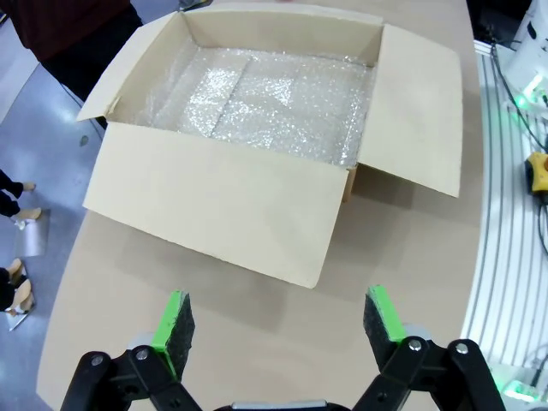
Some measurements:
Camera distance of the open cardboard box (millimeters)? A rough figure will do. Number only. 324
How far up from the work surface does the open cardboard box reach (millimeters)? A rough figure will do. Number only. 108
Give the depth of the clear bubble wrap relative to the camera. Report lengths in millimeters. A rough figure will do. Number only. 454
